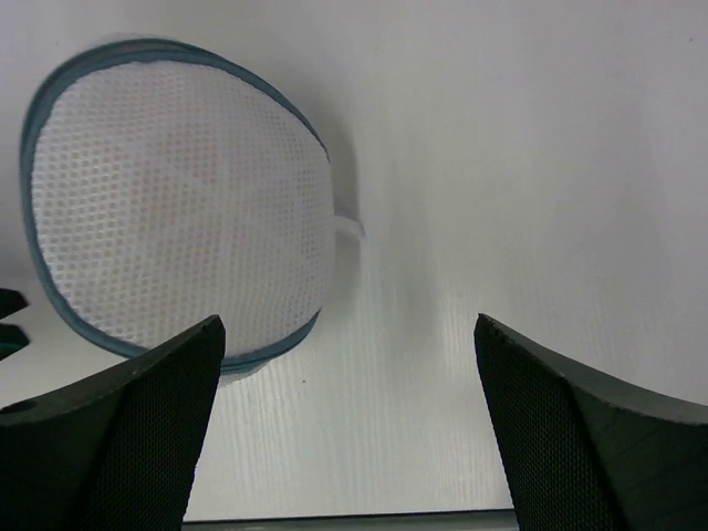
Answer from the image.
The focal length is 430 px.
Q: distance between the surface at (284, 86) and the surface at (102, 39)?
5.8 inches
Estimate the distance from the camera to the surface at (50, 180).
7.0 inches
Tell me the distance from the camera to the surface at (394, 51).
11.8 inches
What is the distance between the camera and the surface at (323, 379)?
11.7 inches
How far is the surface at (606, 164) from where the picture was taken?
11.2 inches
